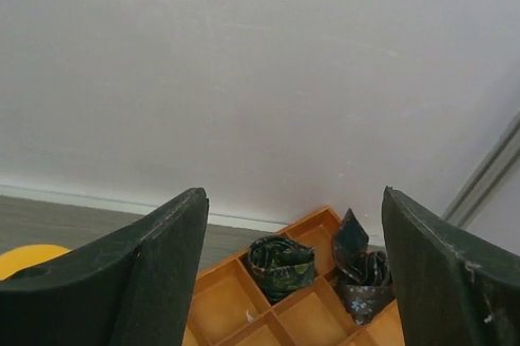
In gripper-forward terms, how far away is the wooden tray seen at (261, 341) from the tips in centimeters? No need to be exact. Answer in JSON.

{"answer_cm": 7}

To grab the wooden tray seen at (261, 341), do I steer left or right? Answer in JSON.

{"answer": "left"}

